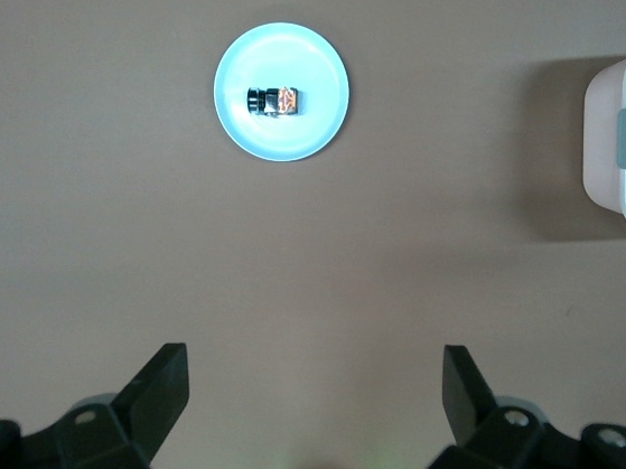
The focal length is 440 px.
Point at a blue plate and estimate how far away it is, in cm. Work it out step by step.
Location: (276, 55)
Opposite edges: (281, 22), (281, 160)
Apparent size = 160 - 22 = 138 px
Real size ~ 18.5 cm
Distance = focal length * real size / apparent size = 440 * 18.5 / 138 = 59.0 cm
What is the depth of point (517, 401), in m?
0.670
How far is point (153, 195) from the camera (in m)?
0.636
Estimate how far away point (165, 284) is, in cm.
65.5
